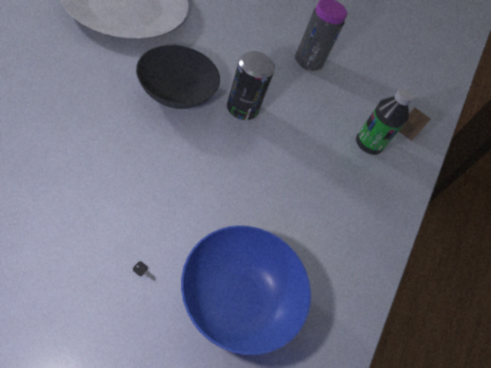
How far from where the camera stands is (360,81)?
1.01 metres

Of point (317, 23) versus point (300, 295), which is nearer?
point (300, 295)

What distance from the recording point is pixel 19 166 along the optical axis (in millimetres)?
690

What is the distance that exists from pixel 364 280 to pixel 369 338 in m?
0.09

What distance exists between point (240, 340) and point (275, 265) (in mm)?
123

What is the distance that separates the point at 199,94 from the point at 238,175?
193 mm

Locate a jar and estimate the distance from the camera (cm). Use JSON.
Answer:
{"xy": [321, 34], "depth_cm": 90.1}

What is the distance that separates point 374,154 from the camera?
886 mm

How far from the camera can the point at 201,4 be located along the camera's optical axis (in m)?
1.02

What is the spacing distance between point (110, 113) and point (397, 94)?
519 millimetres

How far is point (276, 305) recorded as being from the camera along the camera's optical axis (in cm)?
65.1

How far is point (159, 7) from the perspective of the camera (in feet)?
3.21

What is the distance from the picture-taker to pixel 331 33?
0.90 m

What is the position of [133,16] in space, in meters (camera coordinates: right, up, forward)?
(-0.242, 0.360, 0.940)

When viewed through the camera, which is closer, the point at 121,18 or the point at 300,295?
the point at 300,295

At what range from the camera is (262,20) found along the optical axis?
41.21 inches

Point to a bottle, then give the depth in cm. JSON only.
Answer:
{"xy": [384, 123], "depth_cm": 81.5}

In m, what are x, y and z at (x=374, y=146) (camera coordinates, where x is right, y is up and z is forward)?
(0.256, 0.075, 0.864)

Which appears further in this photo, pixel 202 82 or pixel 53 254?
pixel 202 82
